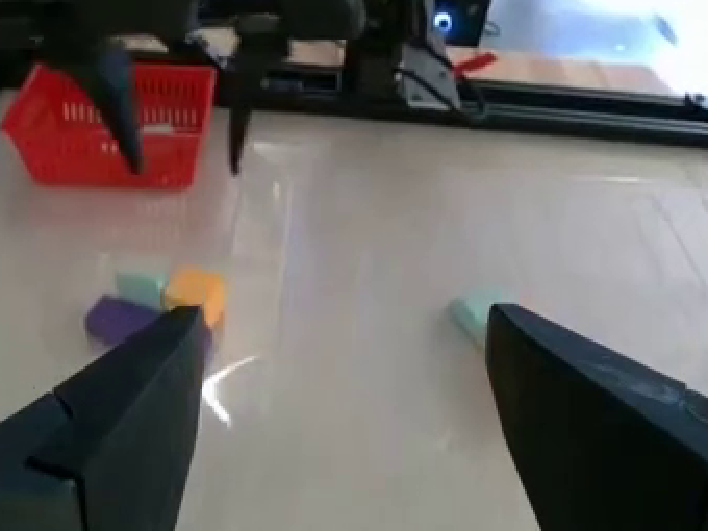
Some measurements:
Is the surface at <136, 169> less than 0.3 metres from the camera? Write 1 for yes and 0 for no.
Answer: 0
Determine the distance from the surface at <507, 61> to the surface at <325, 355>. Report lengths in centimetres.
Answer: 45.3 centimetres
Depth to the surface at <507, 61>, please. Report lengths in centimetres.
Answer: 73.0 centimetres
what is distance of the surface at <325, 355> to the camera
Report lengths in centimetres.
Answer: 41.9 centimetres
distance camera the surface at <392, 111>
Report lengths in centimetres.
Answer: 62.6 centimetres
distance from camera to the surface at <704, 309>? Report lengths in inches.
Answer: 19.1 inches
